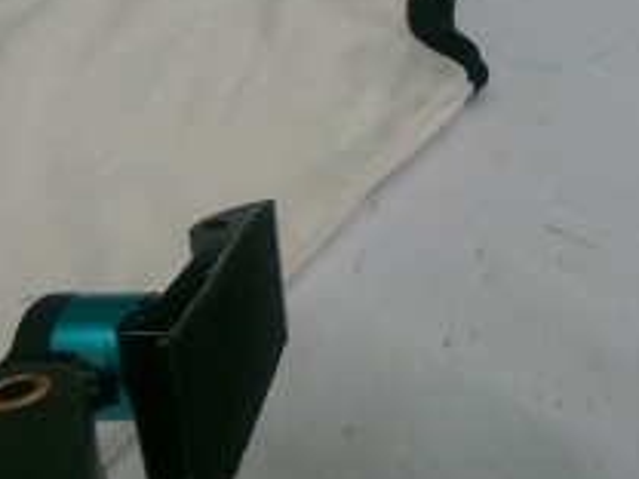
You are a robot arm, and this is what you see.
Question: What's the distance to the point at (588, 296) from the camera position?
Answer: I'd estimate 14.5 cm.

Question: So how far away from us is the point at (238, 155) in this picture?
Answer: About 17.5 cm from the camera.

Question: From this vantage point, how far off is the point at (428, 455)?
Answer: Depth: 12.2 cm.

